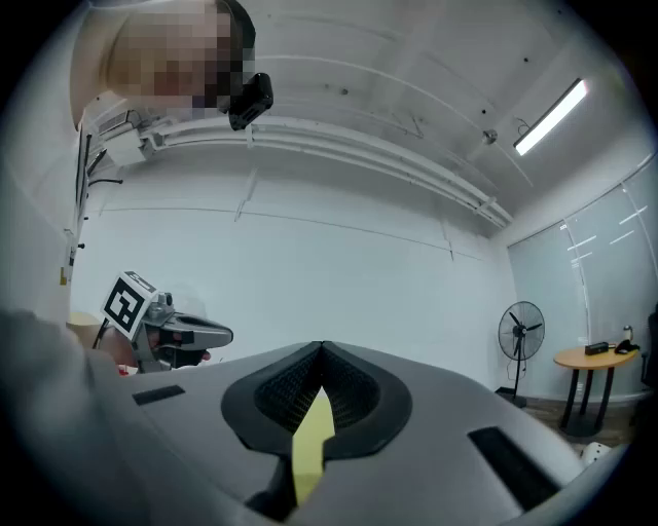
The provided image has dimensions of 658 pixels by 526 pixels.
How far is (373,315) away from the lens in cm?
122.4

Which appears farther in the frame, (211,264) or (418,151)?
(418,151)

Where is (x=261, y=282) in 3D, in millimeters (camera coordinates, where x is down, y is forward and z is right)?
(141, 1138, -509)

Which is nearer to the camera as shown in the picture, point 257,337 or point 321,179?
point 257,337

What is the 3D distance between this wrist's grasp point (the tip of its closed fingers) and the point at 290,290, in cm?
110.5

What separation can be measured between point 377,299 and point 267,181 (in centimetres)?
159.0

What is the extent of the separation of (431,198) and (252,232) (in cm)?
236.0

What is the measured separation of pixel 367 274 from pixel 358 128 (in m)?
1.512

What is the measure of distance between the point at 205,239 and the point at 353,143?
1.565 meters

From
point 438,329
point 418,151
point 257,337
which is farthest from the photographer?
point 418,151

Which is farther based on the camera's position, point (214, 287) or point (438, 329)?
point (438, 329)

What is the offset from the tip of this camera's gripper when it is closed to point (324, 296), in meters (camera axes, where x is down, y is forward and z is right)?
(0.203, 1.094, -0.021)

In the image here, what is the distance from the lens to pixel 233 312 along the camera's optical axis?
1026 millimetres

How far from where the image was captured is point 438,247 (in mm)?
1629

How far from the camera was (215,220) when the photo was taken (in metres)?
1.206

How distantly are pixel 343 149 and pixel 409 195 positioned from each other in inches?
44.61

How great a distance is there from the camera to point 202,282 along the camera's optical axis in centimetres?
103.4

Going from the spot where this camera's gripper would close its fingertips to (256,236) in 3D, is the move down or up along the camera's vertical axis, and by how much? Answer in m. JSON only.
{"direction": "up", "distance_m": 0.282}

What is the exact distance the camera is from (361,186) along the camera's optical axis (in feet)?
5.526

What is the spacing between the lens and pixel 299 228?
4.412ft

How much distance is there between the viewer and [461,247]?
173.7cm

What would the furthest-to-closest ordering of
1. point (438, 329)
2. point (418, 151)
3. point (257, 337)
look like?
point (418, 151), point (438, 329), point (257, 337)

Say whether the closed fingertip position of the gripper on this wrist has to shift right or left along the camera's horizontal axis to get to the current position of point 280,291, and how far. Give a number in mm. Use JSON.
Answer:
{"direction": "left", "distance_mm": 356}

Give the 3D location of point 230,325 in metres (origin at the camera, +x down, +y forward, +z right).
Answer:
(0.452, 0.993, -0.713)

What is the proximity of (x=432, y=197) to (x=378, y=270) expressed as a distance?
5.284ft

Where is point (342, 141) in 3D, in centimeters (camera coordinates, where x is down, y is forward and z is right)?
(-109.5, 117.4, 13.4)

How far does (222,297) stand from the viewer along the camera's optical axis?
1.039 meters
